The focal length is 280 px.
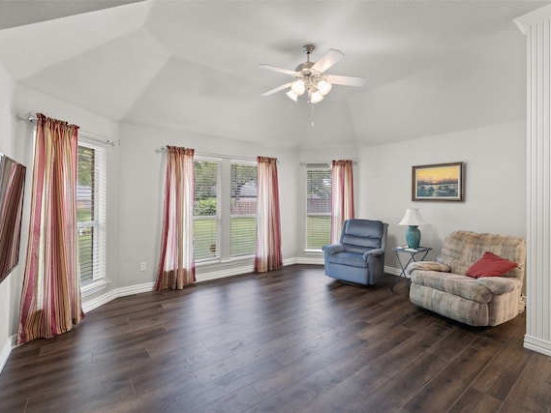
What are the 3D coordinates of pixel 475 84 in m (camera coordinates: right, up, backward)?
(2.47, 1.50, -3.43)

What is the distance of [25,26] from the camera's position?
1940mm

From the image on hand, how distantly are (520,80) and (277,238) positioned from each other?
4.06 meters

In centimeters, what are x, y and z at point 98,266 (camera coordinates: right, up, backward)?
(-230, -78, -362)

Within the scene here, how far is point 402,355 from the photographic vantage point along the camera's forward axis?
240 centimetres

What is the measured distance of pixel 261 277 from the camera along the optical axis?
15.9 ft

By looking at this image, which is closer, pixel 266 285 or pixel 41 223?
pixel 41 223

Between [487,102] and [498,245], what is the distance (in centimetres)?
182

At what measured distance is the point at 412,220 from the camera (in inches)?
165

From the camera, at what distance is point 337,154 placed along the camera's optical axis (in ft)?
18.3

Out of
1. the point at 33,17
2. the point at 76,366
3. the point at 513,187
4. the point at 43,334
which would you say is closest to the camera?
the point at 33,17

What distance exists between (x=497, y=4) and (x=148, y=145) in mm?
4120

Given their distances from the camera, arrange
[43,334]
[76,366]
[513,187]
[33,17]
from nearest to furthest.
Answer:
[33,17] → [76,366] → [43,334] → [513,187]

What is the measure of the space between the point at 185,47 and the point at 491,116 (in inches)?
155

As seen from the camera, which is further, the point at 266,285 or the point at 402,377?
the point at 266,285

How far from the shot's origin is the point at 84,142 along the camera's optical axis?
3312mm

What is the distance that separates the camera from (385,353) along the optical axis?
7.99ft

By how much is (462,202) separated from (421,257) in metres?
1.08

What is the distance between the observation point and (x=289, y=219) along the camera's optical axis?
224 inches

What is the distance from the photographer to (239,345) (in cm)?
259

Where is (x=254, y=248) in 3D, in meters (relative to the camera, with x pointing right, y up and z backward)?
(-0.41, -0.79, -5.31)

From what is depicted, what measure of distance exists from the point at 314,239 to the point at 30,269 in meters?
4.44

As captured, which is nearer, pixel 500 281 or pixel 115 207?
pixel 500 281
